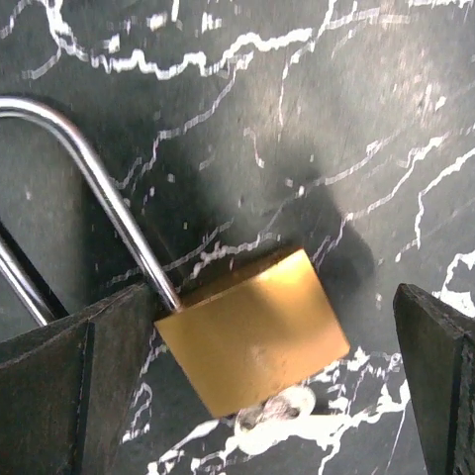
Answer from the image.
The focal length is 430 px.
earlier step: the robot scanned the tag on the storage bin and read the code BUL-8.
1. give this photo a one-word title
padlock
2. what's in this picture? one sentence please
a brass padlock with a long silver shackle lies on a dark surface with white marble-like veins, between two dark gripper fingers.
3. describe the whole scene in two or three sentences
a gold-coloured padlock with a long shiny metal shackle is lying on a dark, white-veined surface that looks like marble. two dark gripper fingers come in from the lower left and lower right, on either side of the lock's body. light from above glints off the metal and leaves soft shadows on the surface.
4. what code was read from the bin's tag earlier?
BUL-8
